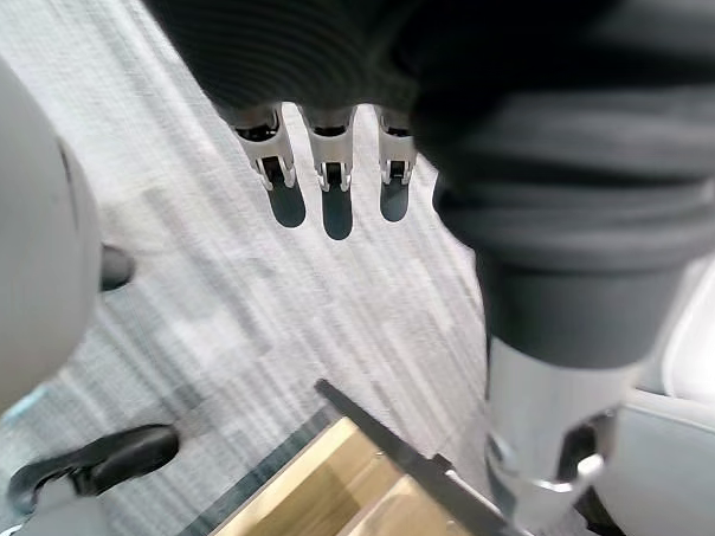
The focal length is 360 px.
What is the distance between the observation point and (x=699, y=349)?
49.8cm

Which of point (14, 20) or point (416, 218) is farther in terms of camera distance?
point (416, 218)

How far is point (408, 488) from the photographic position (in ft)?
1.167

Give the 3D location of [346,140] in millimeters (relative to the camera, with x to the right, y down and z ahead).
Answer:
(-4, -49, 137)

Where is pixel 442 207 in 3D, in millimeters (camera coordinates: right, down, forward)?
(15, -11, 65)

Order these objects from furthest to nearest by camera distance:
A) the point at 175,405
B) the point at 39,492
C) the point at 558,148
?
the point at 175,405 → the point at 39,492 → the point at 558,148

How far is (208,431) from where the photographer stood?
0.567 metres

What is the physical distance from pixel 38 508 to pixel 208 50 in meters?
0.556

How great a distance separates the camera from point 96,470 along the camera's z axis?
1.494ft

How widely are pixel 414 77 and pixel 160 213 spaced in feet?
1.882

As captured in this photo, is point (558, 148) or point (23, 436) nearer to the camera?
point (558, 148)

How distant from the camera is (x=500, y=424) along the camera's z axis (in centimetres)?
7.4

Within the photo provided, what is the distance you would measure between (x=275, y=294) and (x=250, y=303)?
0.044 metres

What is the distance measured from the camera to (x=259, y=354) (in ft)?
1.987

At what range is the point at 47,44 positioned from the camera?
48.9 centimetres

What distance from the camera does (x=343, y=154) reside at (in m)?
0.144

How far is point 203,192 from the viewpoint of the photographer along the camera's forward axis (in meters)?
0.565

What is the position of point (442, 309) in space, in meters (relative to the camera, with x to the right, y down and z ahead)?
(0.183, 0.089, 0.764)

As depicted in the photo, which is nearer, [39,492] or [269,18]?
[269,18]

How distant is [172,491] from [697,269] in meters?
0.940

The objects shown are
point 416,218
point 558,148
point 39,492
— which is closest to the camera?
point 558,148

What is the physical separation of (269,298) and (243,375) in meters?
0.135

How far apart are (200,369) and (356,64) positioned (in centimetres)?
59.2
